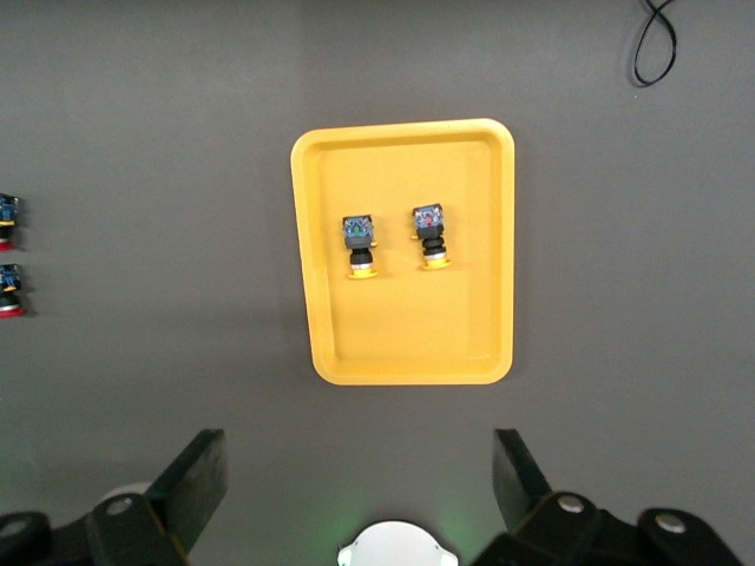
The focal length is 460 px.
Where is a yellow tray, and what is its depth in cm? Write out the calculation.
Pixel: (407, 342)
Opposite edges: (401, 123), (408, 384)
Size in pixels = sqrt((408 - 401)^2 + (384 - 123)^2) = 261 px
Physical size: about 33.3 cm
Depth = focal length * physical size / size in pixels = 460 * 33.3 / 261 = 58.7 cm
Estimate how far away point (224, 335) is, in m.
0.657
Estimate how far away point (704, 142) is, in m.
0.520
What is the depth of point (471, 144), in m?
0.550
